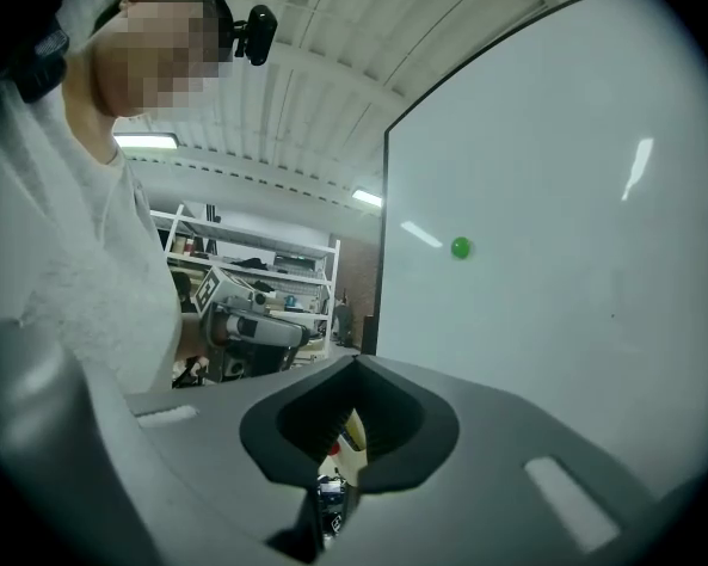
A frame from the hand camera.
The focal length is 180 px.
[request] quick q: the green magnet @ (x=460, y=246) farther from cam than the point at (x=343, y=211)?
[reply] nope
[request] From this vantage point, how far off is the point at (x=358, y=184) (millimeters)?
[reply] The depth is 2618 millimeters.
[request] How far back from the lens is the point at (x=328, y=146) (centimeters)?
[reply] Estimated at 193.5 centimeters.
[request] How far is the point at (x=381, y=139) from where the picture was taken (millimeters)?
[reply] Estimated at 1764 millimeters.
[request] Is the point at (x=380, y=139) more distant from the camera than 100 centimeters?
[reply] yep
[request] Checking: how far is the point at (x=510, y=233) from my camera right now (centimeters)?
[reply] About 17.5 centimeters from the camera.
